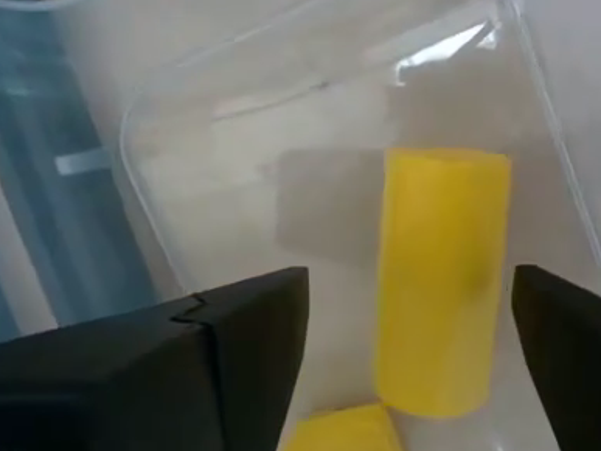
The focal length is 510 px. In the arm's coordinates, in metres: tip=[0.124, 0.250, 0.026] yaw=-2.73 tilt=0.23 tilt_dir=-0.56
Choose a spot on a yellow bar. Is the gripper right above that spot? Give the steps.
Yellow bar: at (441, 279)
Going straight down, the gripper lands at: (411, 280)
Offset right in the picture ≈ 0.007 m
Offset up in the picture ≈ 0.000 m
Picture right, in the arm's axes = (cos(yaw), sin(yaw)) = (cos(-2.73), sin(-2.73)) = (-0.916, -0.400)
Picture up, in the arm's axes = (-sin(yaw), cos(yaw)) = (0.400, -0.916)
Move = offset right × picture right + offset up × picture up = 0.007 × (-0.916, -0.400) + 0.000 × (0.400, -0.916) = (-0.006, -0.003) m
Target = tip + move = (0.124, 0.250) + (-0.006, -0.003) = (0.118, 0.247) m
Distance to move = √((-0.006)² + (-0.003)²) = 0.007 m
Lined up (within 0.02 m)? 0.007 < 0.02, so yes
